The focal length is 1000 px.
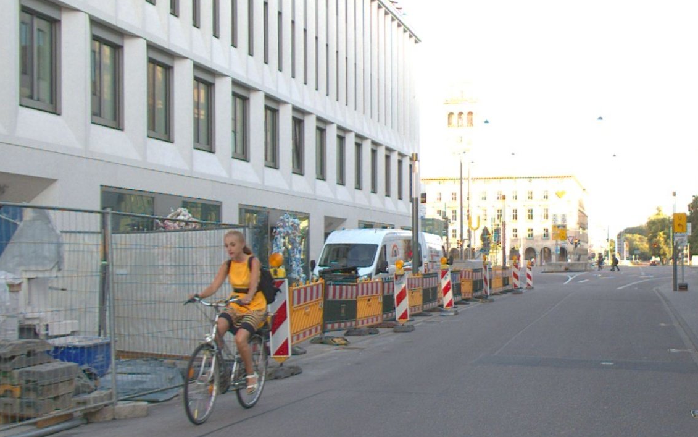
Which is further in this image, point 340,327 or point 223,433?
point 340,327

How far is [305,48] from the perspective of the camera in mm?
36355

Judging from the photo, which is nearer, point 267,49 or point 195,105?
point 195,105

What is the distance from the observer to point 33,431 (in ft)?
31.2

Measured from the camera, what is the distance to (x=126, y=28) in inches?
942

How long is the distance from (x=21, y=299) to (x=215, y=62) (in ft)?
54.0

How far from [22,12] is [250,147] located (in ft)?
39.2

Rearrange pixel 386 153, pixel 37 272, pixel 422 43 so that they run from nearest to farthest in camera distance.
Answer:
1. pixel 37 272
2. pixel 386 153
3. pixel 422 43

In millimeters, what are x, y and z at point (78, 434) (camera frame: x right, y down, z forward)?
(-2458, 1870, 9288)

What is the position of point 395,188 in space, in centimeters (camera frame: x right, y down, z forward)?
(233, -139, 4936)

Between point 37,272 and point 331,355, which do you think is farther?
point 331,355

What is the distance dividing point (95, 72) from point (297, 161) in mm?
14174

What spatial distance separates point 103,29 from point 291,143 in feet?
39.3

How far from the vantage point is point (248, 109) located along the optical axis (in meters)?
31.8

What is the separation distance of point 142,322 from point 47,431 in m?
6.03

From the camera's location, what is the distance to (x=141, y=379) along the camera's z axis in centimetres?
1261

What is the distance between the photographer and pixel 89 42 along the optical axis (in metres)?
22.4

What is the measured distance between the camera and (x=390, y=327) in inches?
883

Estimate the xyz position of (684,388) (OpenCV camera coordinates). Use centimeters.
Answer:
(415, 200, 1197)

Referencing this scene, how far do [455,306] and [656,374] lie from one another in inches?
685

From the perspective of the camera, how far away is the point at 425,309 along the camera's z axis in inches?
1081

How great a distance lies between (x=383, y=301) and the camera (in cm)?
2312

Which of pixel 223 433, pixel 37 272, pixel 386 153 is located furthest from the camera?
pixel 386 153
